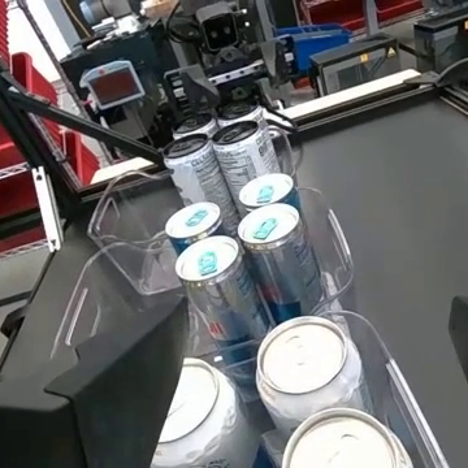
1. For this image, determine the depth of the blue-tabbed can at (272, 189).
Depth: 389 mm.
2. Along the gripper's pointing direction, how far is the fingertip plane from the silver-white soda can at (310, 365)?
Looks like 104 mm.
3. Say whether the arm needs to shift left or right to align with the blue-tabbed can at (272, 189).
Left.
4. Point the gripper at the silver-white soda can at (310, 365): going by the camera picture, up or down?
Needs to go down.
